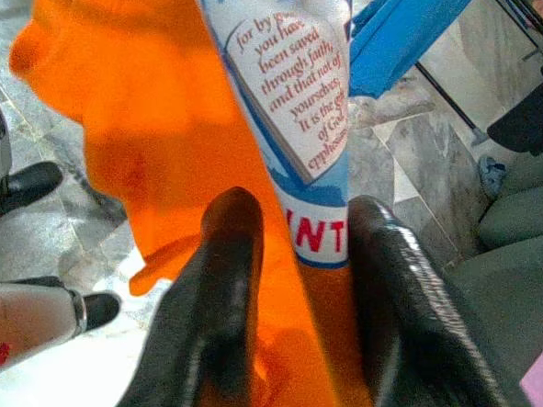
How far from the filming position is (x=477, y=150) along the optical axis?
1.188 m

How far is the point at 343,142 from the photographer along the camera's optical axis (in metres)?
0.069

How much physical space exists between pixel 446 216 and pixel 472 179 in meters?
0.179

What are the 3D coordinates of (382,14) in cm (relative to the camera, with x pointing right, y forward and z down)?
(21.8, 72.6, -37.2)

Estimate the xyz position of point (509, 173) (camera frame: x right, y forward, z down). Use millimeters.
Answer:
(710, 1109, -91)

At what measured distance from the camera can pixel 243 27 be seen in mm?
62

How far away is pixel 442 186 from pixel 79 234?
957mm

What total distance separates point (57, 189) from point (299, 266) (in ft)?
2.675

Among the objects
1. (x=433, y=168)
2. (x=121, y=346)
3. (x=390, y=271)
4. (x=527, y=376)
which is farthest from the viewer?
(x=433, y=168)

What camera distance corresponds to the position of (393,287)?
0.062 metres

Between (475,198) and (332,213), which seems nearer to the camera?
(332,213)

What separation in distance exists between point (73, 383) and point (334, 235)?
77.2 centimetres

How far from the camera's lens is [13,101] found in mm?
782

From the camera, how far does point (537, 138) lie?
0.679m

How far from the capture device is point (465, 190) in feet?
3.678

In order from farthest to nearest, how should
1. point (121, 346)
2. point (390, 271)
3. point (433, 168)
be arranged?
1. point (433, 168)
2. point (121, 346)
3. point (390, 271)

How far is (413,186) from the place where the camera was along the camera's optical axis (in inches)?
41.77

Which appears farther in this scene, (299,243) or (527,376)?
(527,376)

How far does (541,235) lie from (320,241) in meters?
0.998

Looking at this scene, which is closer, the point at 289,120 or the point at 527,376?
the point at 289,120

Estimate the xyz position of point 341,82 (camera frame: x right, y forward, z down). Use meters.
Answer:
(0.013, 0.067, -0.022)

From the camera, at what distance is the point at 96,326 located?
70.2 centimetres
